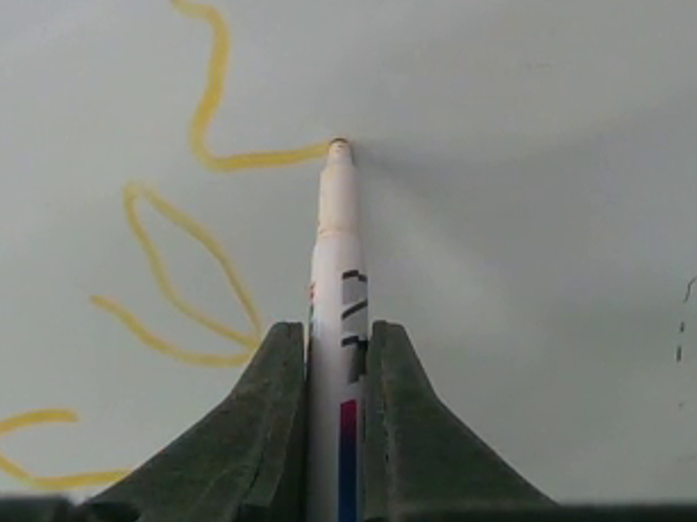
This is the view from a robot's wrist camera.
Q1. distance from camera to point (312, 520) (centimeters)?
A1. Estimated at 11.0 centimeters.

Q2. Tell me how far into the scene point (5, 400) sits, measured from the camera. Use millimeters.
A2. Depth: 202 millimeters.

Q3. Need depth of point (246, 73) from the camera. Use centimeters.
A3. Close to 16.9 centimeters.

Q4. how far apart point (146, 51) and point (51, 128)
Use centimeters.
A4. 2.5 centimeters or so.

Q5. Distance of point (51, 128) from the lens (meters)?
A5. About 0.173 meters.

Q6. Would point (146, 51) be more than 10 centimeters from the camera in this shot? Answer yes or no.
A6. Yes.

